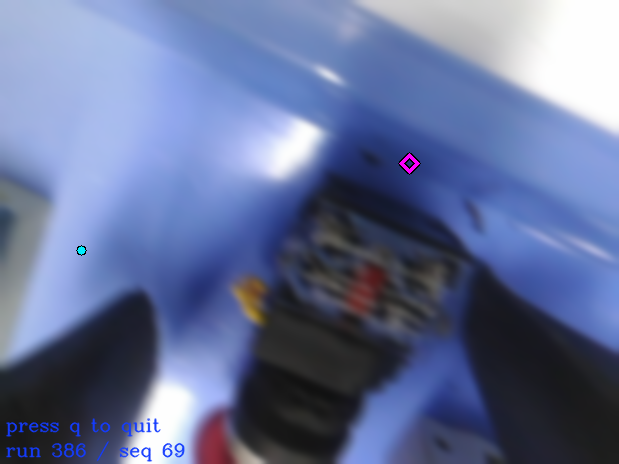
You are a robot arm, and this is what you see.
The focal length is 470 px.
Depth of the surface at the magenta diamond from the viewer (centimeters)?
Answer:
10.9 cm
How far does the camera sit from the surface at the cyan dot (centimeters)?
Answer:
12.6 cm
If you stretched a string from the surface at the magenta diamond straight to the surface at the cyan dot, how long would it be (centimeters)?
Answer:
8.7 cm
